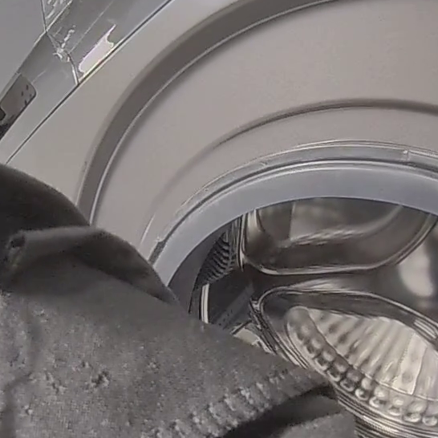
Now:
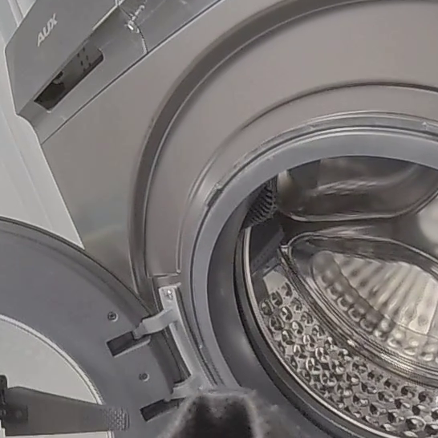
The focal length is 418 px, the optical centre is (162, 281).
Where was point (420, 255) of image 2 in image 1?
[402, 309]
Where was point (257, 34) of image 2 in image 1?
[198, 53]
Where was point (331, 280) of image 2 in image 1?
[307, 337]
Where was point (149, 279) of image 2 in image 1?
hidden
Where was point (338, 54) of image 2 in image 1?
[294, 71]
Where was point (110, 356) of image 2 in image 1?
hidden
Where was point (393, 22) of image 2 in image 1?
[360, 25]
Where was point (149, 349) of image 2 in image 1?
hidden
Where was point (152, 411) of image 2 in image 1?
out of view
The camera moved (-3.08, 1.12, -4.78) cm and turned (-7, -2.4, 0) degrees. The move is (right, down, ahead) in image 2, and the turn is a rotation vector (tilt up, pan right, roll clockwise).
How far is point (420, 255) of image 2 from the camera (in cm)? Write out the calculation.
Same point in image 1: (402, 309)
Lens distortion: too large to triangulate
Depth ≈ 48.0 cm
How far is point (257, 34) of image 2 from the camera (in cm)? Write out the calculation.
Same point in image 1: (198, 53)
Lens distortion: too large to triangulate
Depth ≈ 22.4 cm
